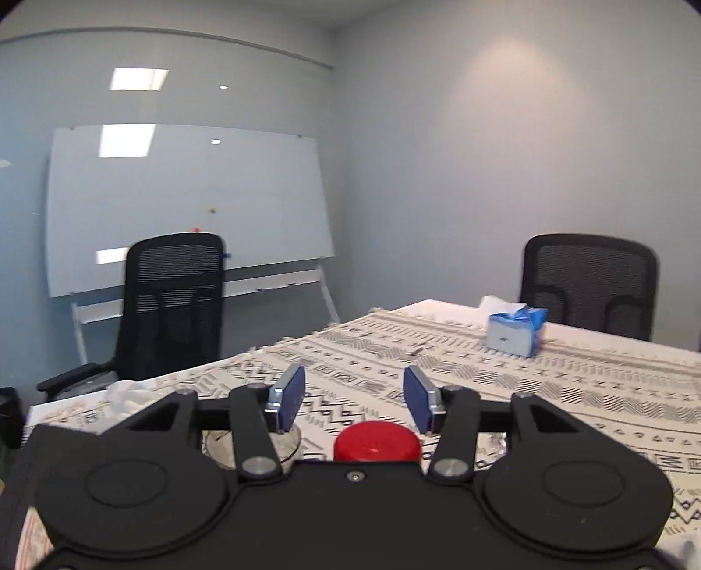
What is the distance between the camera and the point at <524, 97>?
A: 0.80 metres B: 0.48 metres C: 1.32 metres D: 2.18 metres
C

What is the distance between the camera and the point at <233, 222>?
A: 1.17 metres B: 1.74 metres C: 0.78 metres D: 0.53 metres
B

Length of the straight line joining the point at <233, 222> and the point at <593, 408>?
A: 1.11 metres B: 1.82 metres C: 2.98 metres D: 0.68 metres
B

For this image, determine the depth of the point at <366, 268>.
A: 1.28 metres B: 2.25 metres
B

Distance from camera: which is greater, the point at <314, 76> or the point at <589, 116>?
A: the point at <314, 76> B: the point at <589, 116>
A

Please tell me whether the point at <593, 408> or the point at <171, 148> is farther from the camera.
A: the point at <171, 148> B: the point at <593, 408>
A

